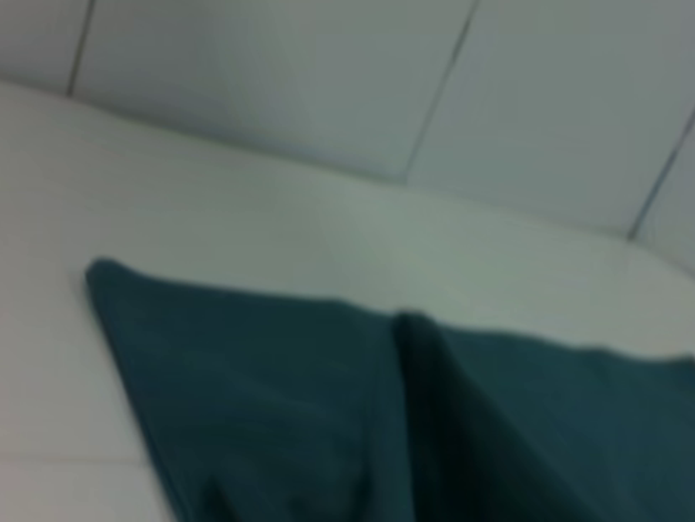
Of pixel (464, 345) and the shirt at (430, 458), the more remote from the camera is pixel (464, 345).
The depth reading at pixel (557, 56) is 1.047 m.
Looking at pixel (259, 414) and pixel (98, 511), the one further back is pixel (259, 414).
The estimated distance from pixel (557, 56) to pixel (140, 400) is 0.796 m.
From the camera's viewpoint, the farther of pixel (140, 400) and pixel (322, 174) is pixel (322, 174).
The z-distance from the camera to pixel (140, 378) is 0.412 m.
